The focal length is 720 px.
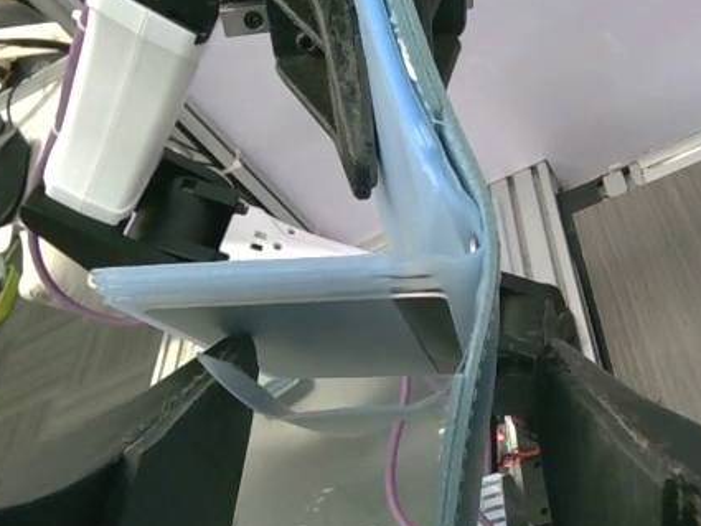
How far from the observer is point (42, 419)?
108.91 inches

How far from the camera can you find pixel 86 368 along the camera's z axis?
279.6 cm

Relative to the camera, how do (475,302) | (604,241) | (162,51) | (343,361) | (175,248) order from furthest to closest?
(604,241) > (175,248) > (162,51) > (343,361) > (475,302)

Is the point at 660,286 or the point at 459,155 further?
the point at 660,286

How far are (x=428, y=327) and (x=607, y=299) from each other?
22.20 inches

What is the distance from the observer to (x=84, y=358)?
2.86 metres

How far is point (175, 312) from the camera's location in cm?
12.4

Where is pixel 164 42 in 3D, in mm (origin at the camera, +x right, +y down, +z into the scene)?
(-88, -105, 346)

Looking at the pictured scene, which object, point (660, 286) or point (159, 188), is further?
point (660, 286)

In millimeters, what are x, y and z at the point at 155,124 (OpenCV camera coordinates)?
(-105, -75, 396)

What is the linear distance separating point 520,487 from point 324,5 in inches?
19.59

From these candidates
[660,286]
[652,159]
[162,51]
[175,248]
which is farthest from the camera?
[652,159]

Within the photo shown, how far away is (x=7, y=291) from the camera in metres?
3.67

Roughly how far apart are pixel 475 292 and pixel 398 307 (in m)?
0.01

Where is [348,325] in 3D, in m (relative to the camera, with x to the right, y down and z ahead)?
(0.000, 0.011, 0.124)

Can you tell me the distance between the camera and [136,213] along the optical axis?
1.631ft

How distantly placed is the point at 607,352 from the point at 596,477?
54.2 cm

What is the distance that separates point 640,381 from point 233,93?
486 millimetres

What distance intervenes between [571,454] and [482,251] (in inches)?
1.45

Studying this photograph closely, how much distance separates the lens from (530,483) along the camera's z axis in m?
0.57

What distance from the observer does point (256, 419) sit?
0.82m

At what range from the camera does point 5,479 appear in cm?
8.1

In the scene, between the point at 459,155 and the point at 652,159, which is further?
the point at 652,159
